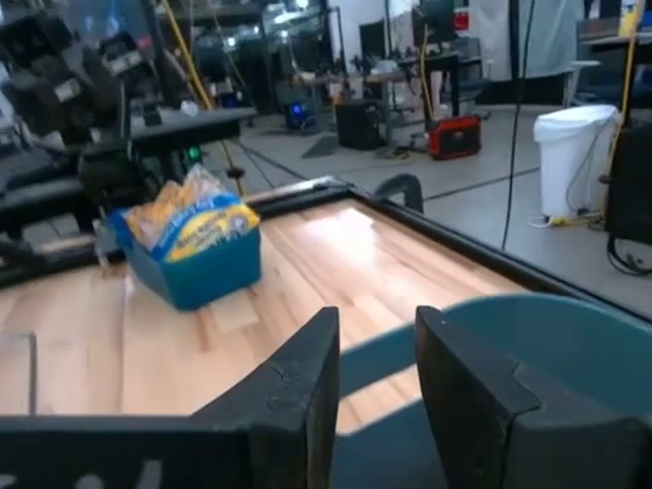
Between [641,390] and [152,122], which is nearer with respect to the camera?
[641,390]

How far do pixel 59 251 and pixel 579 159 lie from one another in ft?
8.308

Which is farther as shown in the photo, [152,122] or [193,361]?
[152,122]

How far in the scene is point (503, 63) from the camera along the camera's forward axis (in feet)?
14.815

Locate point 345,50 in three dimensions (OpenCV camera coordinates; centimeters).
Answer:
(22.8, -219.6, 497.6)

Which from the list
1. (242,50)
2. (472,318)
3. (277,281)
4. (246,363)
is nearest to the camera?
(472,318)

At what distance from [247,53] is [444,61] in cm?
226.0

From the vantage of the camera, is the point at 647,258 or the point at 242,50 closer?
the point at 647,258

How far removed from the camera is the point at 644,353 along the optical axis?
0.177 m

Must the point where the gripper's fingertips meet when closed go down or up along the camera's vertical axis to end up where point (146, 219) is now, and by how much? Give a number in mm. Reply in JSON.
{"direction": "up", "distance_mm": 47}

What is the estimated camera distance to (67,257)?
0.671m

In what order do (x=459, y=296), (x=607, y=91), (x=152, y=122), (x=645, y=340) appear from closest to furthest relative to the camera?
(x=645, y=340)
(x=459, y=296)
(x=152, y=122)
(x=607, y=91)

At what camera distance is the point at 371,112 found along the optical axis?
4617mm

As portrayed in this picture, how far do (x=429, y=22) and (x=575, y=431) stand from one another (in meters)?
4.865

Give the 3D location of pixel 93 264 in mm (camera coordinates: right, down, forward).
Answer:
(-353, 30, 677)

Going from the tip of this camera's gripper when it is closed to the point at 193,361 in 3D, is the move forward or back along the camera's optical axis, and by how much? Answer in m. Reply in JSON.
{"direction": "forward", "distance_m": 0.295}

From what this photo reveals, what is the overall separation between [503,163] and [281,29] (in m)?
2.986

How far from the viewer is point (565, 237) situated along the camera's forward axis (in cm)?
235.0

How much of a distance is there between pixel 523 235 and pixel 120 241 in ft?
7.631

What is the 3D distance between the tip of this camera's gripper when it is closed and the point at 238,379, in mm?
293

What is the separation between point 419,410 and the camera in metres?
0.218

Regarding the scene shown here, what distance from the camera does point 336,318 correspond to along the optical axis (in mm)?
98

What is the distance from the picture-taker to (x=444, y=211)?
2939 mm

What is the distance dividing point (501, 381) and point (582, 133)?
2700mm

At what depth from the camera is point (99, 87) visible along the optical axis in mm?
448

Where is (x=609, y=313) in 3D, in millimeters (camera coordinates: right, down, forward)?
(127, 31, 190)

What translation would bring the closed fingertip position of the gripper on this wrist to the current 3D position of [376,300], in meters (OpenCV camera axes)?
(0.039, 0.040, 0.351)
